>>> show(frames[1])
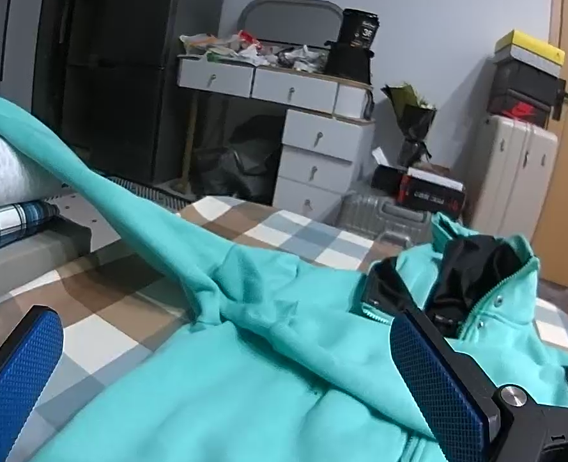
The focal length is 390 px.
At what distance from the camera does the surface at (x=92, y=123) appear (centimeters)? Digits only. 195.2
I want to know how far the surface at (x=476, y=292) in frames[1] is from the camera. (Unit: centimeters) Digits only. 49.3
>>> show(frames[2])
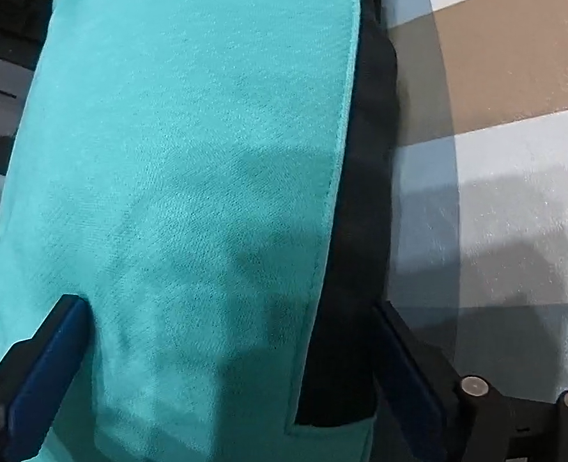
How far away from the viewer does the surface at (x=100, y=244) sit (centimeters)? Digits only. 10.6
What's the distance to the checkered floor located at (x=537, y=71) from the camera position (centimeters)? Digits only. 11.1
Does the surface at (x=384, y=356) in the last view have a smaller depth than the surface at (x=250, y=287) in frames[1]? Yep
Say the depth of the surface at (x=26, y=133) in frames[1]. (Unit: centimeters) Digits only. 33.0
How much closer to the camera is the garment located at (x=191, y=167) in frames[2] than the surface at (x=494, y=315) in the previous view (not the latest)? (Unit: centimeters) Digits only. 31.4
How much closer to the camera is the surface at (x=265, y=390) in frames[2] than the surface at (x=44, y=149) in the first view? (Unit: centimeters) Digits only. 24.4
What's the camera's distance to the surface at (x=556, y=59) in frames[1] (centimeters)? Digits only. 118.6
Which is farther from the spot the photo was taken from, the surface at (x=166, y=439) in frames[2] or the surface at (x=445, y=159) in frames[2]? surface at (x=445, y=159) in frames[2]
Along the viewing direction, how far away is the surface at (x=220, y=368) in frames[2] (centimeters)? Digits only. 9.7
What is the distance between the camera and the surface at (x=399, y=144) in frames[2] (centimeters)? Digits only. 14.9
